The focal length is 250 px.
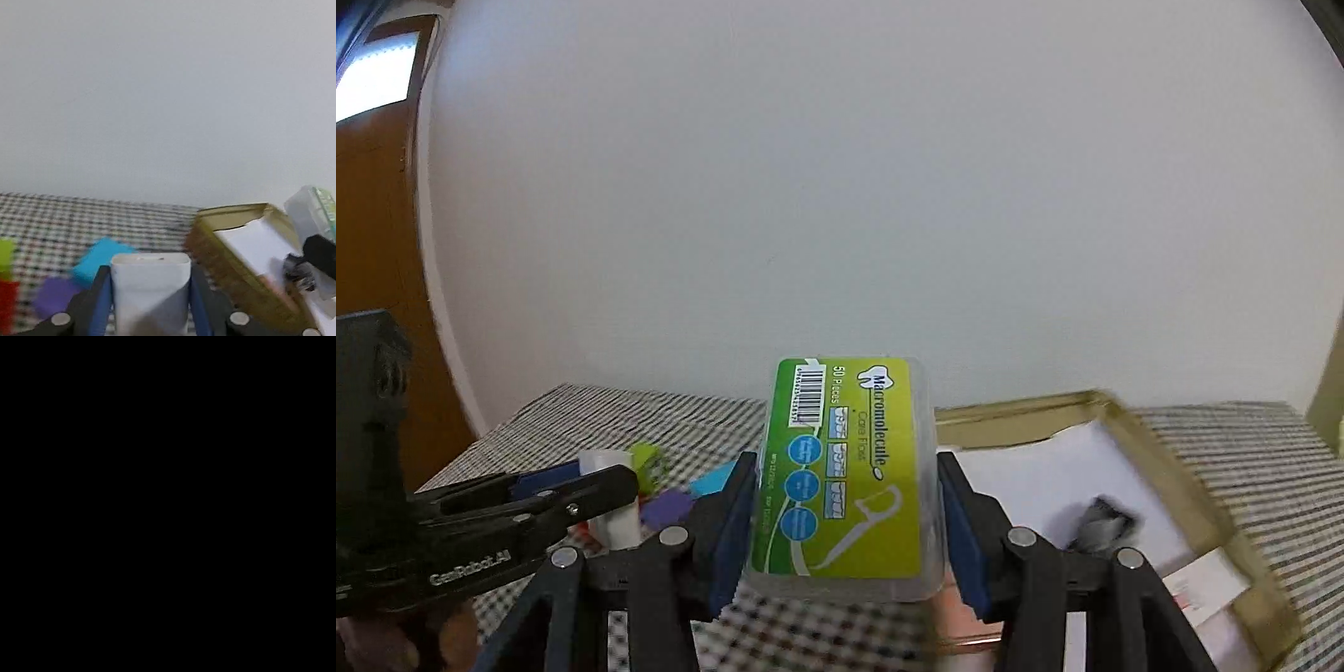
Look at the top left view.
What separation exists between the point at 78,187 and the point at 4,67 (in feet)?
0.772

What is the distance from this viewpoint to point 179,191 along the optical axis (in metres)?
0.448

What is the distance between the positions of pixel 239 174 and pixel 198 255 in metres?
0.226

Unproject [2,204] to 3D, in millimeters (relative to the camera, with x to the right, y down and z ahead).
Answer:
(-249, 46, 306)

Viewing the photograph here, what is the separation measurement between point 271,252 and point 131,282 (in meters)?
0.298

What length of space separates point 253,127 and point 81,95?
303 mm

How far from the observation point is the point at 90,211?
0.355 m

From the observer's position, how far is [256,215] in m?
0.406

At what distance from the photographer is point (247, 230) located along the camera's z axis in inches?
14.60

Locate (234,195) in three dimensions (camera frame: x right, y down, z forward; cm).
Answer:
(13.6, 5.2, 48.4)

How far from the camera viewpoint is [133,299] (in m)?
0.105

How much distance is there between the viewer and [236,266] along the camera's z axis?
239 millimetres

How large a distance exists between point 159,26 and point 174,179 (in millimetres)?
261

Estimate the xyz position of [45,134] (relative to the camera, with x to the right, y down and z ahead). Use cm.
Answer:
(-18.7, -5.8, 34.4)

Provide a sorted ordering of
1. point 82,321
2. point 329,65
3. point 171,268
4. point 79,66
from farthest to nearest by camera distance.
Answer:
point 329,65
point 79,66
point 171,268
point 82,321

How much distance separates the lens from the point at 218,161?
44.7 centimetres

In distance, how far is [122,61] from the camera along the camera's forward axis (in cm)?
33.4

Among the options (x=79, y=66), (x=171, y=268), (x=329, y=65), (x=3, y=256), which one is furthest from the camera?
(x=329, y=65)

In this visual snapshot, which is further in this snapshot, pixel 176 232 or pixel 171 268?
pixel 176 232

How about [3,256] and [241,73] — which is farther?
[241,73]

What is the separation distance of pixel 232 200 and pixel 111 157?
0.840 feet

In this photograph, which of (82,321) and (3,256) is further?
(3,256)

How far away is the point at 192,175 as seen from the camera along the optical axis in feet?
1.456
